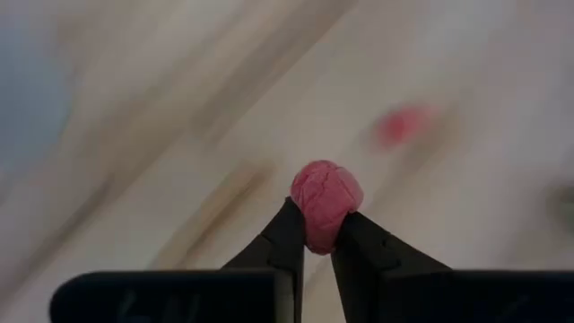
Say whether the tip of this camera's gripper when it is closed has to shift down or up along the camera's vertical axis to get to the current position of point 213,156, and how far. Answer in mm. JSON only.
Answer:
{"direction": "up", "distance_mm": 24}

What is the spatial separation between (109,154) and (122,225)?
0.05 metres

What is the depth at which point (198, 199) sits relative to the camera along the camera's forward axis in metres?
0.20

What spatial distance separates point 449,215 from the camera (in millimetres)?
245

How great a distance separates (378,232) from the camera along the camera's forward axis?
7.6 centimetres

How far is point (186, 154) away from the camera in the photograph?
0.20 metres

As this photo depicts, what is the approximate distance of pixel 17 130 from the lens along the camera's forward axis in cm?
15.0

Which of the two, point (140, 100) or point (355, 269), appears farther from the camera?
point (140, 100)

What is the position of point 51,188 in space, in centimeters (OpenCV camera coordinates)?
(-14.8, 1.5, 17.9)

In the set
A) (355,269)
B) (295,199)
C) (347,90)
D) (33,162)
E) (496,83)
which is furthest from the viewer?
(496,83)

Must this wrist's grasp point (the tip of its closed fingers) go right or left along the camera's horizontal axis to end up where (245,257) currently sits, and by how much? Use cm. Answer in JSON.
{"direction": "left", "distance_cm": 2.0}

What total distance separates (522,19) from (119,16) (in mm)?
344

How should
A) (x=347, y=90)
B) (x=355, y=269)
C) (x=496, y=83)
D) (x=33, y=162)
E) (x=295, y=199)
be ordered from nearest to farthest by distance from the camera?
1. (x=355, y=269)
2. (x=295, y=199)
3. (x=33, y=162)
4. (x=347, y=90)
5. (x=496, y=83)

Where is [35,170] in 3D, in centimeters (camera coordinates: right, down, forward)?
(-15.7, 0.4, 17.7)

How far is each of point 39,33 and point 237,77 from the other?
0.12 metres

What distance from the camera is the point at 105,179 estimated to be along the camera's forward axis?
0.19 meters

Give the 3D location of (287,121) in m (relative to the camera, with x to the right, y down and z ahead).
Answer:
(-0.001, -0.032, 0.216)

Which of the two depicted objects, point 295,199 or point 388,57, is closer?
point 295,199

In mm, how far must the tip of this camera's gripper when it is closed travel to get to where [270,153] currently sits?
109

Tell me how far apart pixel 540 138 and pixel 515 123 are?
3.2 cm

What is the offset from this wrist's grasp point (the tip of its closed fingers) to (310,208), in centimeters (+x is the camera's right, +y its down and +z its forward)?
(-0.3, -0.5, -1.9)

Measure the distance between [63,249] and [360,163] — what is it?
210 mm

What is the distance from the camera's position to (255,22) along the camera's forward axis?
0.21 meters

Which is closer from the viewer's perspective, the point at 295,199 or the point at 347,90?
the point at 295,199

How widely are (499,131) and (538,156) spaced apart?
0.165ft

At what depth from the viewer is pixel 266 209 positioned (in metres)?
0.21

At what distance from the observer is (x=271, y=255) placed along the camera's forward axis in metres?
0.06
